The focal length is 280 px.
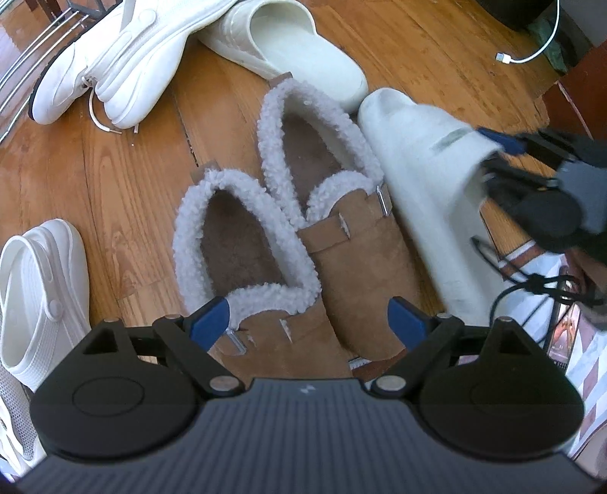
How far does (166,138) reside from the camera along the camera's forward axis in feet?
0.916

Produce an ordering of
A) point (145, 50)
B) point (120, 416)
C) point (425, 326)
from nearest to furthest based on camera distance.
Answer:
point (120, 416) → point (425, 326) → point (145, 50)

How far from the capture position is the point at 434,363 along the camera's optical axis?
6.9cm

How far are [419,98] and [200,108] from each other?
0.913 feet

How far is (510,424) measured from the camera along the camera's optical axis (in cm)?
3.9

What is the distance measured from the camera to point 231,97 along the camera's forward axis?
0.297 m

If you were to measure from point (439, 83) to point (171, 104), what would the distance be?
36.5cm

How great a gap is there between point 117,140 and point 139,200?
9.5cm

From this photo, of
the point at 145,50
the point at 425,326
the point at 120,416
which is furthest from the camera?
the point at 145,50

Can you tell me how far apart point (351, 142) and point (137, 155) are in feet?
0.780

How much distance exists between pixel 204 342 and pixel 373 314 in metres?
0.156

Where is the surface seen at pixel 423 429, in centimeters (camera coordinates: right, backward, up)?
(2.3, -4.4, -3.8)

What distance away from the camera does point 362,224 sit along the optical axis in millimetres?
219

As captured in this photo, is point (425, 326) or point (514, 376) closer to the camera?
point (514, 376)

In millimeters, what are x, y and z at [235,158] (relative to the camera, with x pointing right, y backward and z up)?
(-76, -282, 85)

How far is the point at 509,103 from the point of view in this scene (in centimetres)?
34.7

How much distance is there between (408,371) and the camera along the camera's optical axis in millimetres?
65

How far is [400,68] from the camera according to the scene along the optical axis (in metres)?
0.332

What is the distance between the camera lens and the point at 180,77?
29.1 cm

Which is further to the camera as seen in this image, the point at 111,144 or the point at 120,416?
the point at 111,144

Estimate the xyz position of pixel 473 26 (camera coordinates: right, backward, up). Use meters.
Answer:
(0.348, -0.388, 0.449)

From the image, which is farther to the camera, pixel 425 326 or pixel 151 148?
pixel 151 148

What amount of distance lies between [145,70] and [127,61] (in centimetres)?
2.6
